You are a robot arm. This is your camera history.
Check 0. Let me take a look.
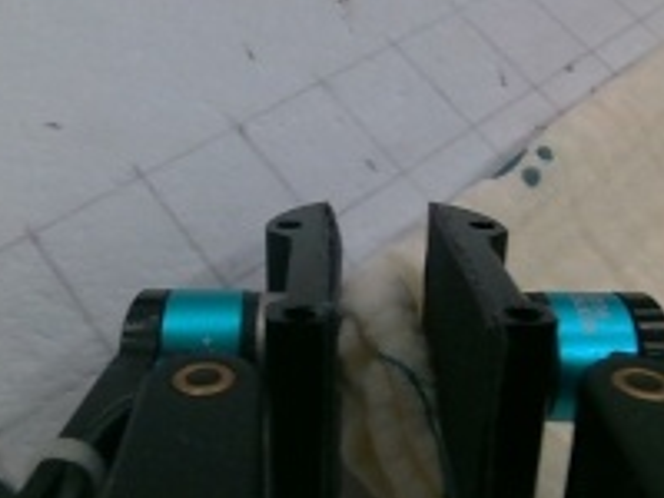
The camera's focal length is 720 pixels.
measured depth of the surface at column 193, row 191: 4.7 inches
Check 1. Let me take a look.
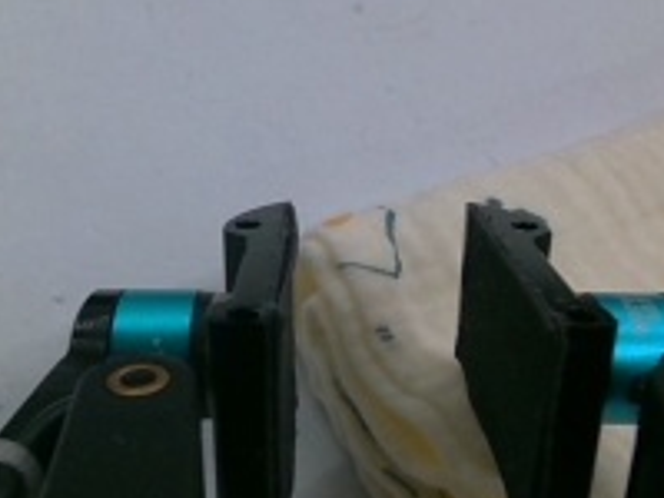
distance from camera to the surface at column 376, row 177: 6.4 inches
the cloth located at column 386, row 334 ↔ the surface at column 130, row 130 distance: 3.0 inches
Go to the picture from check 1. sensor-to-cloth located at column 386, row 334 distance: 4.4 inches
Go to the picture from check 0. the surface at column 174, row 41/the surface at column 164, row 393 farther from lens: The surface at column 174, row 41
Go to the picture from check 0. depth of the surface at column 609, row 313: 3.1 inches
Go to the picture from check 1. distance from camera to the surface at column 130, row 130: 6.1 inches
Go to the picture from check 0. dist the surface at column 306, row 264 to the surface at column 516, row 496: 1.3 inches
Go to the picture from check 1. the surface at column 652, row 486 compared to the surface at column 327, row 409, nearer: The surface at column 652, row 486
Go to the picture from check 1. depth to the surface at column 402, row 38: 7.5 inches
